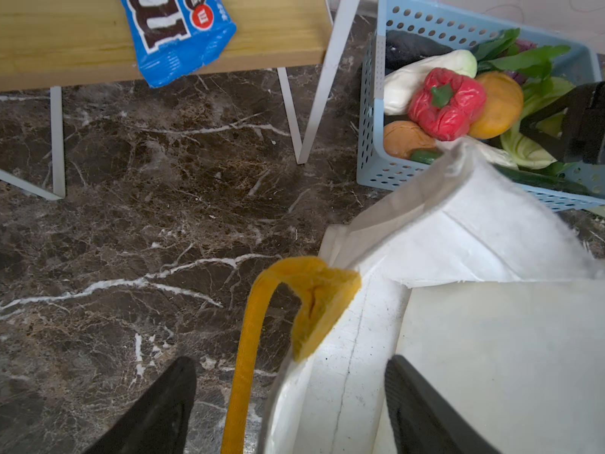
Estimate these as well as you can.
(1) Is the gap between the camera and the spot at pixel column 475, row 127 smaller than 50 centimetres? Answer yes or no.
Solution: Yes
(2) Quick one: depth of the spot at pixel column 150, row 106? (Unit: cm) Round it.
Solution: Approx. 32 centimetres
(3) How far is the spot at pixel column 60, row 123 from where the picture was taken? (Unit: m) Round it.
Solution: Approx. 0.29 metres
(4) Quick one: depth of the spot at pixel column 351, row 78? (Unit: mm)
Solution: Approx. 380 millimetres
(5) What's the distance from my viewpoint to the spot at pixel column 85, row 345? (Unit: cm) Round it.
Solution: Approx. 25 centimetres
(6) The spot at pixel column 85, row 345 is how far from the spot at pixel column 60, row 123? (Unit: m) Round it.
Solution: Approx. 0.24 metres
